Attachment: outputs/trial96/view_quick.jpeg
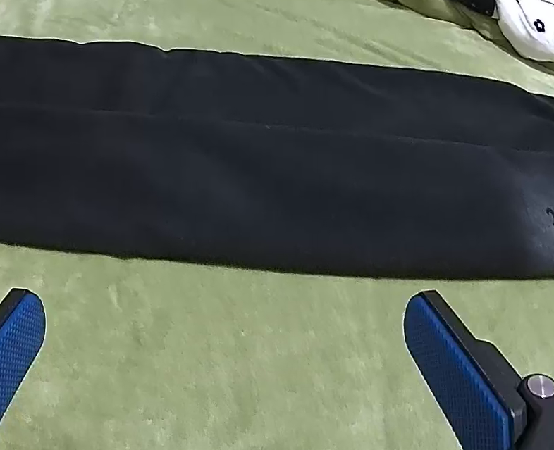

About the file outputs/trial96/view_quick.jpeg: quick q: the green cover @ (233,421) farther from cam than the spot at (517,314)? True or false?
False.

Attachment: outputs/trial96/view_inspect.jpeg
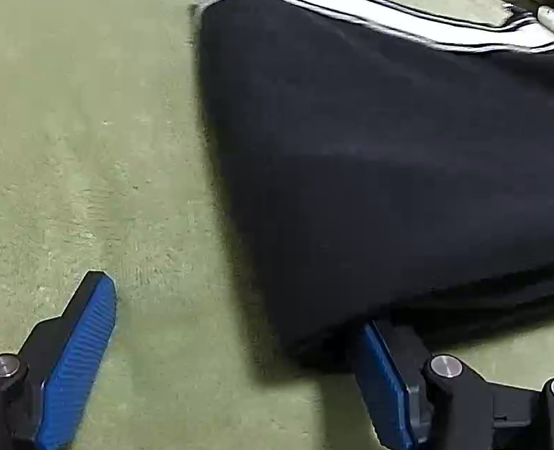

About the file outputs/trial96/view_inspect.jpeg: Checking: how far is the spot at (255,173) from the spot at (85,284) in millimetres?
~63 mm.

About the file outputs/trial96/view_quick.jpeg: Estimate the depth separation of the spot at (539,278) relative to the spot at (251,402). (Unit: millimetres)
~95 mm.

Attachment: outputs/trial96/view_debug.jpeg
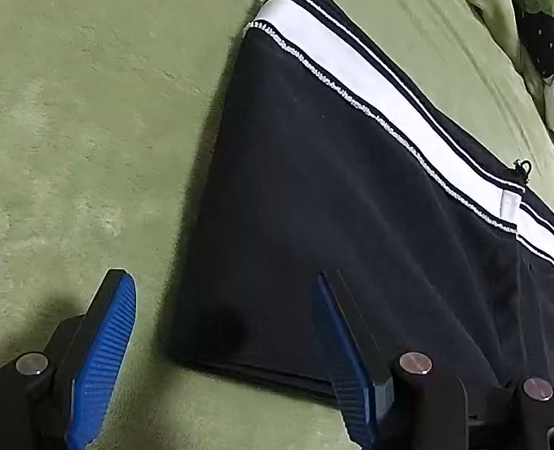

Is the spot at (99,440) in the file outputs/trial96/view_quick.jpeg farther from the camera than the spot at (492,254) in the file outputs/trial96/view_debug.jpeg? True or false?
False.

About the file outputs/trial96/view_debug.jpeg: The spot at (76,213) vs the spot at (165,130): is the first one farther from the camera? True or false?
False.

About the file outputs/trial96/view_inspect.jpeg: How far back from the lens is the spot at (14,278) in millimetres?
~101 mm.

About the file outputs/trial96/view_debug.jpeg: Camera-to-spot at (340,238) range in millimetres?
~214 mm.

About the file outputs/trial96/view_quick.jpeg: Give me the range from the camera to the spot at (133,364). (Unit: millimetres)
~256 mm.

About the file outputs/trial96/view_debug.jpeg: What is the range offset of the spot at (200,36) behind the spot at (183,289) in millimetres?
~60 mm.

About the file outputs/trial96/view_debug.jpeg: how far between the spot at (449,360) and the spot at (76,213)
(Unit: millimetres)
~215 mm.

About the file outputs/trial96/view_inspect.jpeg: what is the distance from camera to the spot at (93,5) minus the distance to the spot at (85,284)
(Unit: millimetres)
~117 mm.

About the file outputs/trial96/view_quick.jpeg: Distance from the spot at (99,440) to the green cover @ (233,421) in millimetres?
~80 mm.

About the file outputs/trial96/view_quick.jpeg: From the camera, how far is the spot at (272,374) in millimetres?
~275 mm.

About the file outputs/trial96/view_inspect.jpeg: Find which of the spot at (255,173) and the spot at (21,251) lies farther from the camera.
The spot at (255,173).

